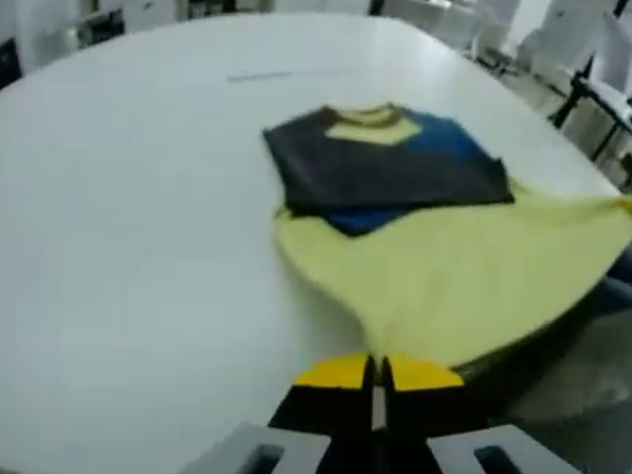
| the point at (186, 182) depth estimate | 33.5 cm |
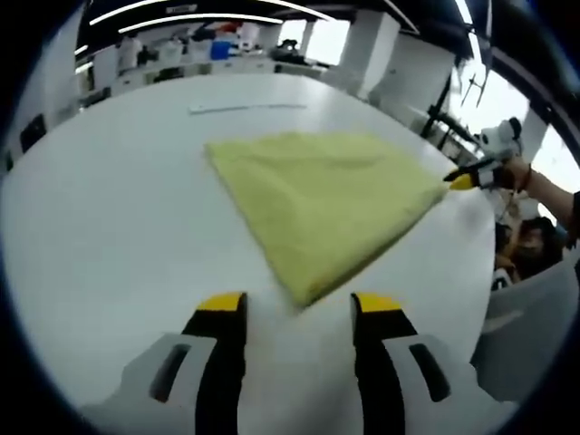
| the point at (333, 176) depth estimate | 23.5 cm |
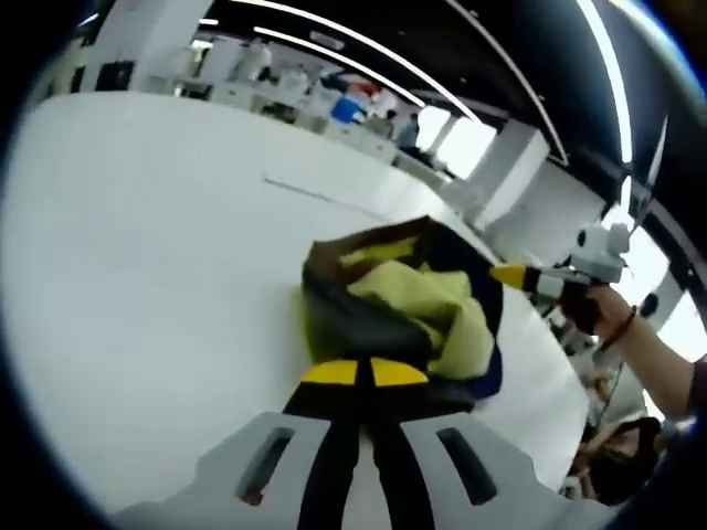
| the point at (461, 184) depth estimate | 238.1 cm |
